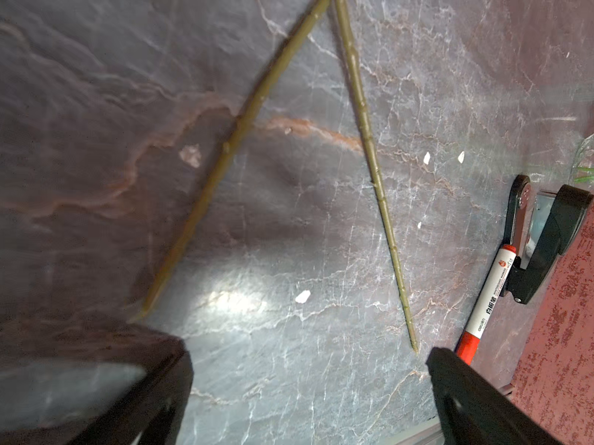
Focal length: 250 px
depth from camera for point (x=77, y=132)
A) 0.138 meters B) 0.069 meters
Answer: B)
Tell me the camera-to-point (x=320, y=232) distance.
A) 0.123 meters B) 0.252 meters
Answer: A)
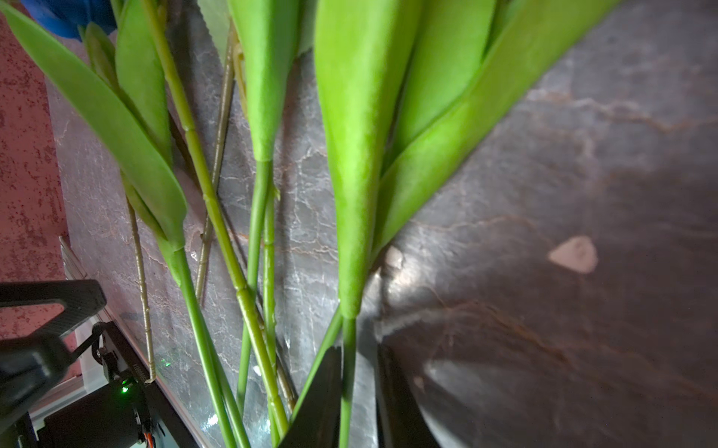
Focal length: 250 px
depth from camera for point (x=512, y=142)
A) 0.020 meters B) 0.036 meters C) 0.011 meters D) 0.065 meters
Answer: D)
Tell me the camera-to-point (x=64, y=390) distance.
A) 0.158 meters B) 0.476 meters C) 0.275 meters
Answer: B)
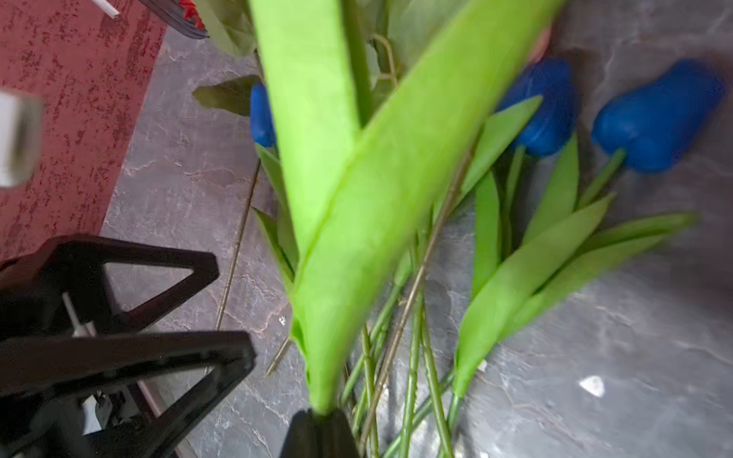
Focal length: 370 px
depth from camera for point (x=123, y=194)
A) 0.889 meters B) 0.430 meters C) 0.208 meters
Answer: B)
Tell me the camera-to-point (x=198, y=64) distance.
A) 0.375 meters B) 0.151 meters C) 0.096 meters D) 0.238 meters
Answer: A)
